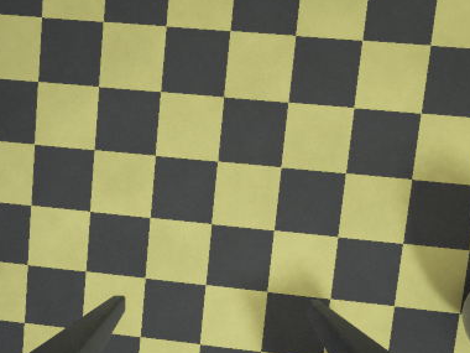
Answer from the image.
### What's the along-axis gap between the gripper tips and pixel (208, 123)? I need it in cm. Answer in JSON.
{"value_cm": 12.4}

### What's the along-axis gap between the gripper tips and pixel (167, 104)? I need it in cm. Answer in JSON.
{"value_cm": 12.5}

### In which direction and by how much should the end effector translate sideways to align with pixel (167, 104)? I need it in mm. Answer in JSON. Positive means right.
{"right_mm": -38}

